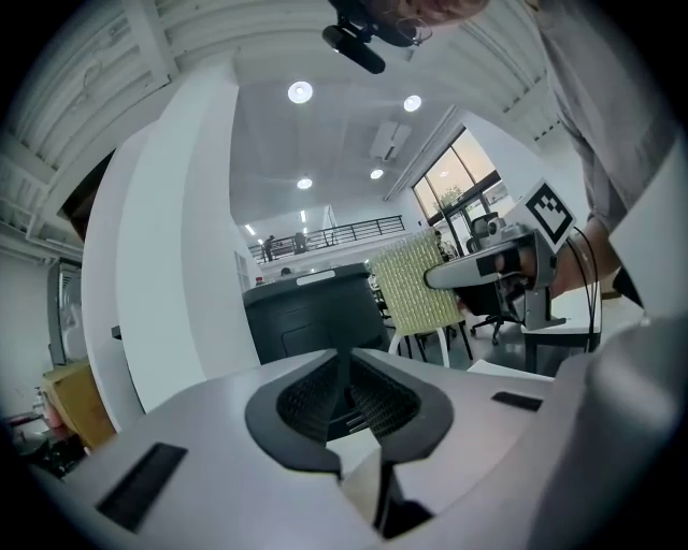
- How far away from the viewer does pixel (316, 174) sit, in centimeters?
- approximately 492.9 cm
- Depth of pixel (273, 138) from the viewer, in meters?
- approximately 3.310 m
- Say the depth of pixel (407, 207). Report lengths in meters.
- approximately 6.180 m
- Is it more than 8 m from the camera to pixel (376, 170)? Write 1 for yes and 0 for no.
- 0
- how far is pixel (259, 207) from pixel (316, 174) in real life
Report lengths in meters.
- approximately 2.286 m
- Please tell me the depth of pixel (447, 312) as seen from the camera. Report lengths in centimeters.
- approximately 17.5 cm
